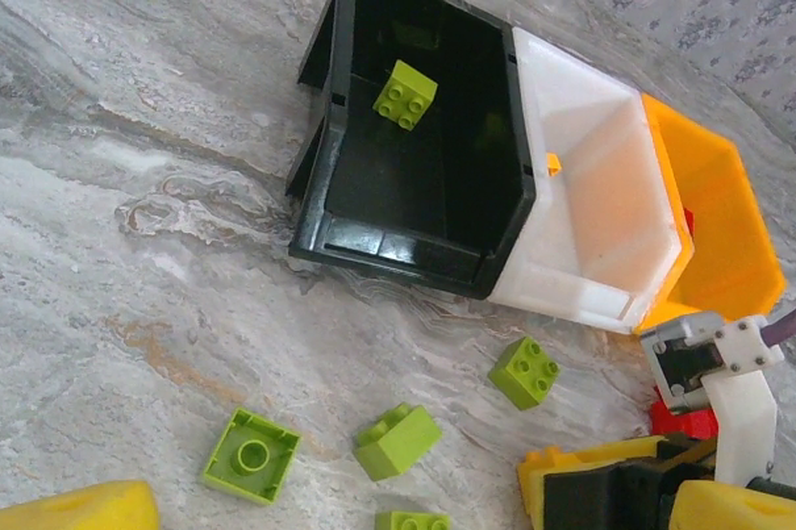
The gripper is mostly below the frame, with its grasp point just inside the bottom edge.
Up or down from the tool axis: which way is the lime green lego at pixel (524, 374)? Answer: down
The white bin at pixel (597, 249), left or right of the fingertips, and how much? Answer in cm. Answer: 13.9 cm right
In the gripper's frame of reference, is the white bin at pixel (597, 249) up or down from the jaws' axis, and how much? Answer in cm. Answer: 5.0 cm down
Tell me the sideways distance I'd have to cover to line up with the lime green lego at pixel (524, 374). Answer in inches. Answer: 2.6 in right
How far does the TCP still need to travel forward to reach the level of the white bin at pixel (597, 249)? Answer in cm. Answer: 30.4 cm
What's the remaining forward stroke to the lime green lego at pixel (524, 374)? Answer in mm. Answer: 197 mm
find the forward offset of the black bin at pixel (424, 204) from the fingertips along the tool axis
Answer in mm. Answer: 276 mm
